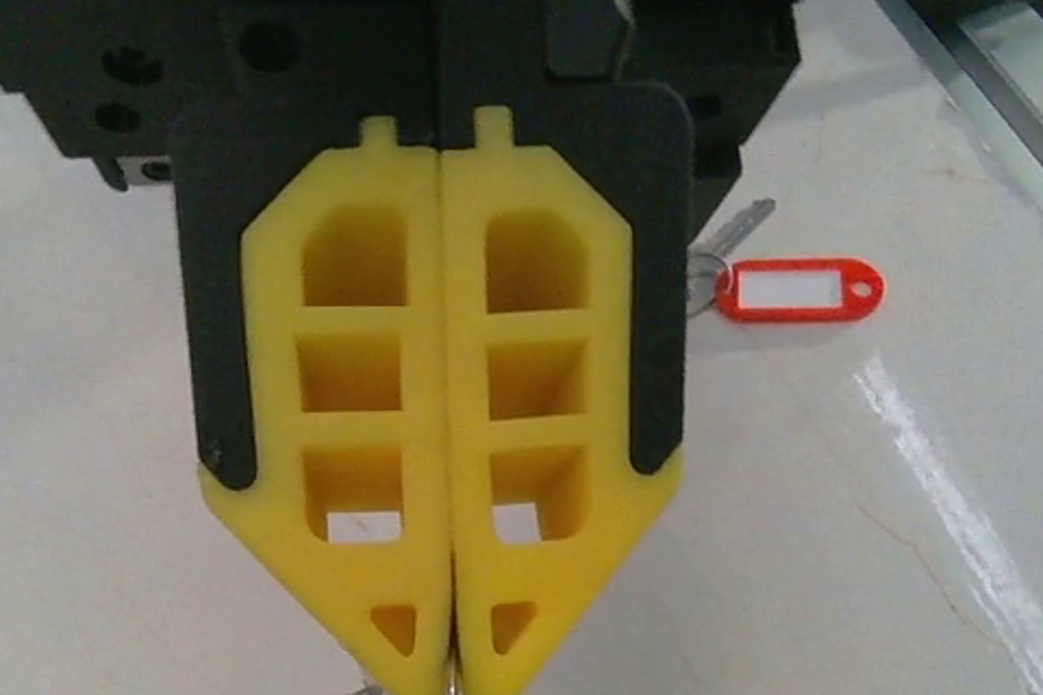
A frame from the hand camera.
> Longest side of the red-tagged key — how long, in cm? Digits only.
4.8
